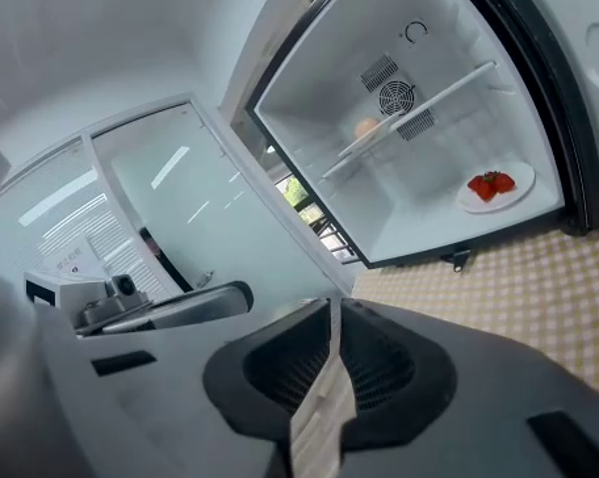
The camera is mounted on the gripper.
**Question:** Need depth of the spot at pixel <188, 180> from the camera. No need to be exact. Tell me briefly.
**Answer:** From the viewpoint of this photo, the spot at pixel <188, 180> is 1.5 meters away.

**Question:** Tell me how far into the scene the spot at pixel <216, 79> sits, measured from the camera. No need to be exact. Tell me briefly.
**Answer:** Measured from the camera, the spot at pixel <216, 79> is 1.4 meters away.

**Question:** Give me the depth of the spot at pixel <177, 279>. No need to be exact. Tell me briefly.
**Answer:** The distance between the lens and the spot at pixel <177, 279> is 1.3 meters.

